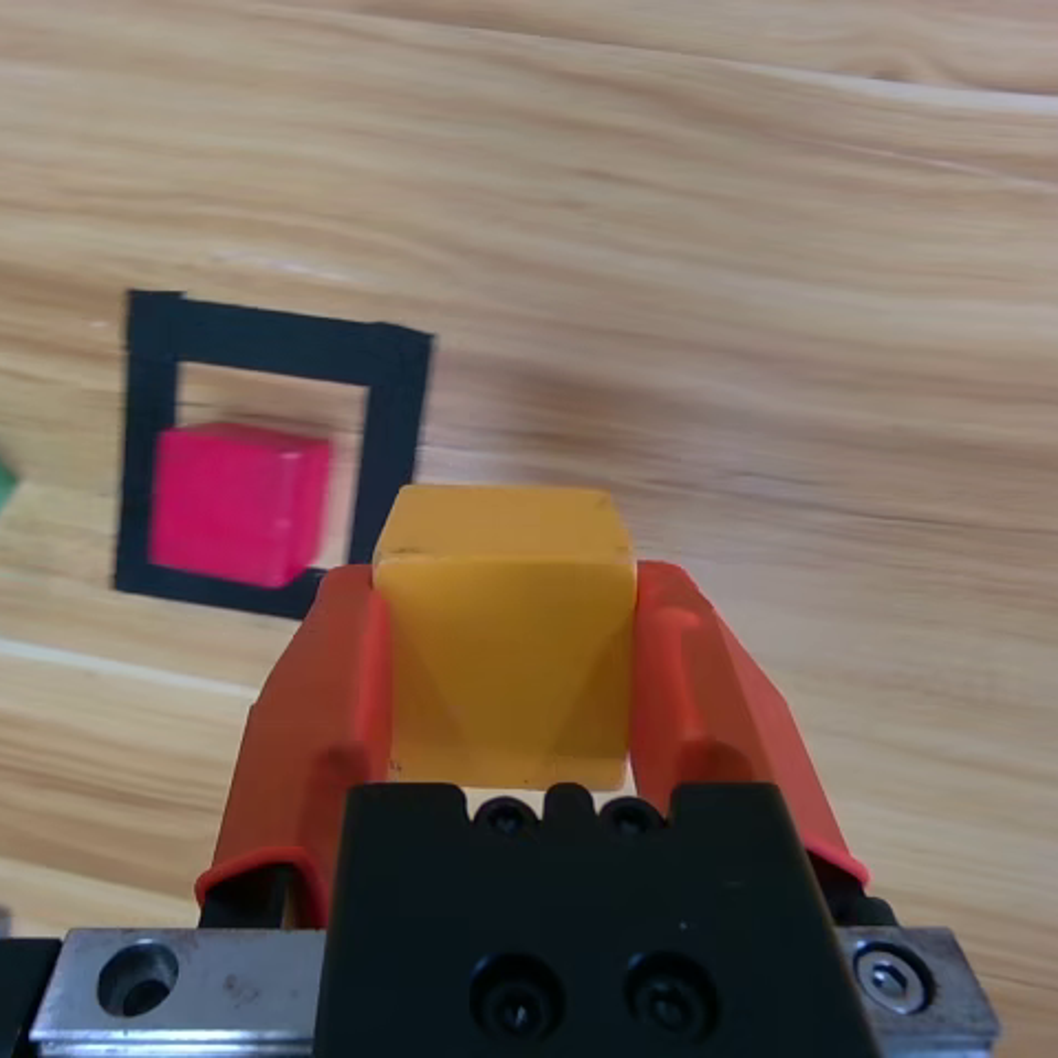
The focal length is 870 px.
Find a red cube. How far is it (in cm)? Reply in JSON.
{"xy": [241, 490], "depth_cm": 24.4}
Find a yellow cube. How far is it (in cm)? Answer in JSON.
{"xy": [505, 585], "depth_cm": 13.3}
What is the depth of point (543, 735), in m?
0.143
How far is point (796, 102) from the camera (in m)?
0.242
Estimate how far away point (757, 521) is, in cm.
27.0
